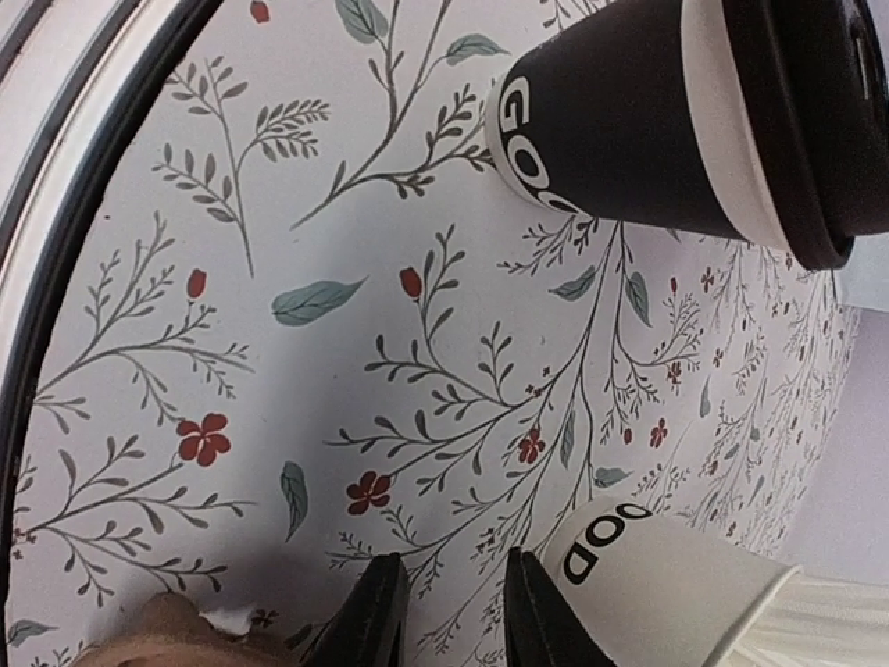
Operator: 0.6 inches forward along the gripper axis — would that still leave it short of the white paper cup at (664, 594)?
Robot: yes
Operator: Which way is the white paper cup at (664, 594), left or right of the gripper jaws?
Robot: right
